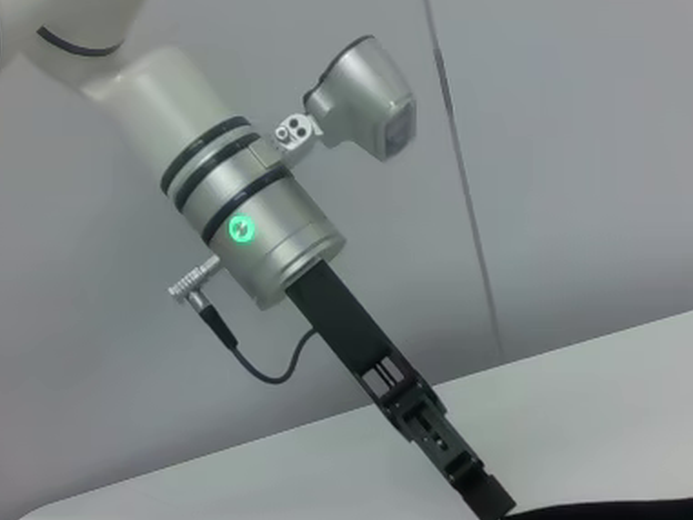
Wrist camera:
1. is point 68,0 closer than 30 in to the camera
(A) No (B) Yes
B
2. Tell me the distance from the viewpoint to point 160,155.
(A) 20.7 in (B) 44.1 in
A
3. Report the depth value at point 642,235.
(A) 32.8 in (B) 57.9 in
A
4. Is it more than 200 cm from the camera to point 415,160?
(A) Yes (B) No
B
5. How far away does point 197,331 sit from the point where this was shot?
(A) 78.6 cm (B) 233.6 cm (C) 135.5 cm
A
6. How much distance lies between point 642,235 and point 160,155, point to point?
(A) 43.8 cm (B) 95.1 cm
A
